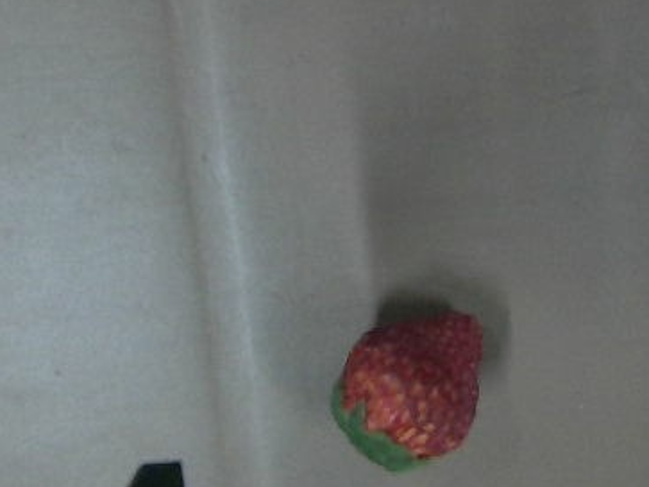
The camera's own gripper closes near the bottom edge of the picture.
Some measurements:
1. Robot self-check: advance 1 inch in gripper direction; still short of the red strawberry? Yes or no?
no
